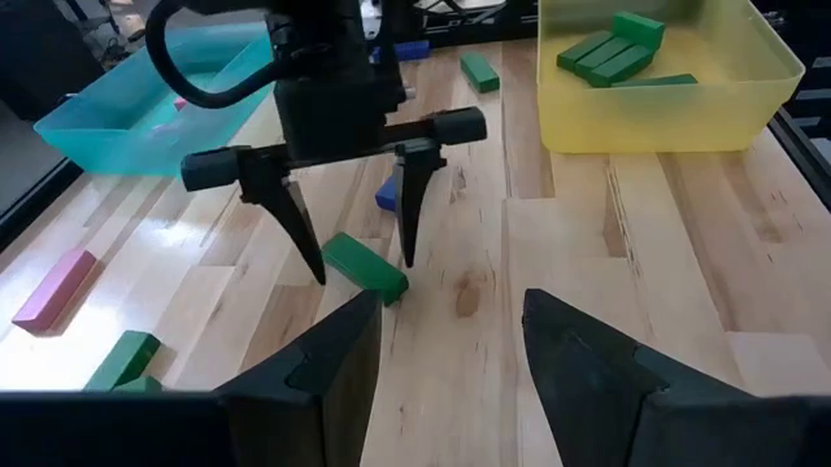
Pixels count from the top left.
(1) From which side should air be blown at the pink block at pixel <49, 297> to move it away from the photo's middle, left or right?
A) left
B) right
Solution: B) right
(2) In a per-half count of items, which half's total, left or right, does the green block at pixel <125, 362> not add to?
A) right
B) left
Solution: A) right
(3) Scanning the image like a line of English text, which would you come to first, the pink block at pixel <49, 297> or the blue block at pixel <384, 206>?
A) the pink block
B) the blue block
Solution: A) the pink block
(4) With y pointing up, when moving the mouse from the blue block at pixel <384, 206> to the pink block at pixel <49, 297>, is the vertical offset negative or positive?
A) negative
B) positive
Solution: A) negative
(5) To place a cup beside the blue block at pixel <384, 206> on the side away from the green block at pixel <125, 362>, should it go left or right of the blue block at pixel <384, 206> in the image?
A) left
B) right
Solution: B) right
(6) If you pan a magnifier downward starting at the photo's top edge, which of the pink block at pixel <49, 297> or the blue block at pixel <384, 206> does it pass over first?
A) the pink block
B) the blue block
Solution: B) the blue block
